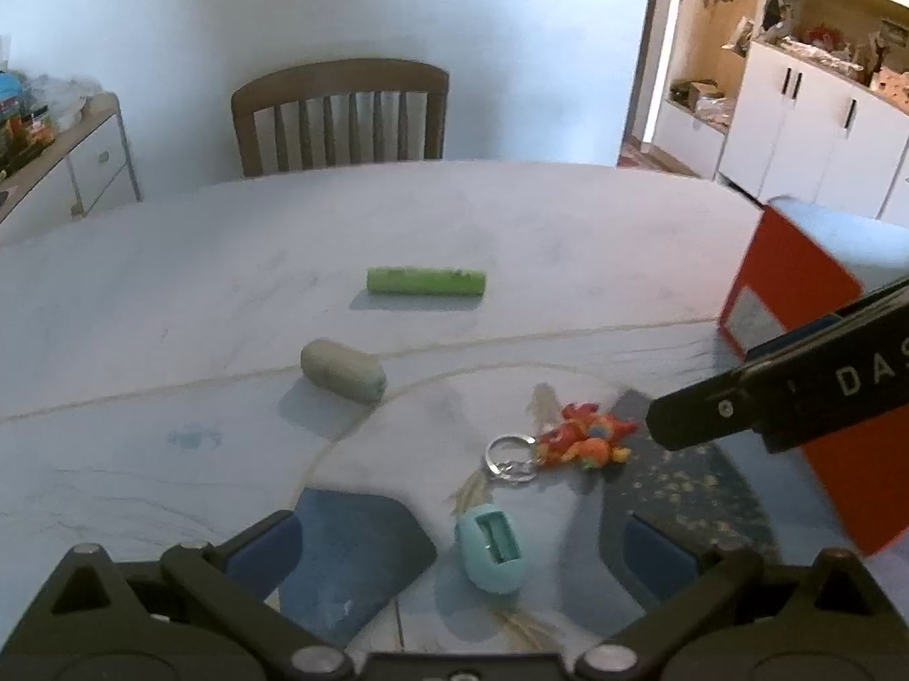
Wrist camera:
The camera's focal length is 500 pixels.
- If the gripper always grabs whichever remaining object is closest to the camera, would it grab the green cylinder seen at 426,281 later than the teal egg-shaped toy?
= yes
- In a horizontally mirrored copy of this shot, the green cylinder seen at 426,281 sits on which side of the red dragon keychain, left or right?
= right
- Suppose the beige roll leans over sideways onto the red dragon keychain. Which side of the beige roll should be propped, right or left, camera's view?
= right
